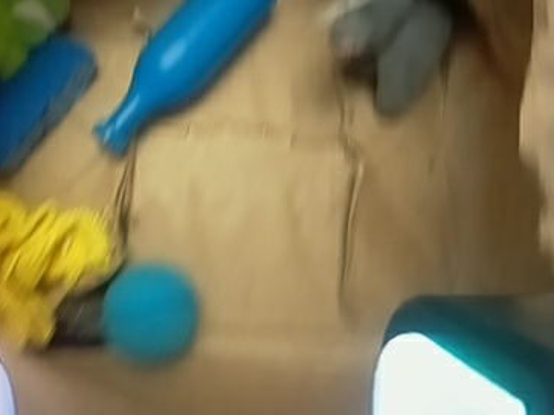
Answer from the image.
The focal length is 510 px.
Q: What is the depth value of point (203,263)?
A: 23.3 cm.
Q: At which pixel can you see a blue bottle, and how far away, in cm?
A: (191,43), 21.9 cm
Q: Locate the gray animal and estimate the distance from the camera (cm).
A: (392,22), 22.1 cm
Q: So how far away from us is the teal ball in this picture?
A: 19.8 cm.
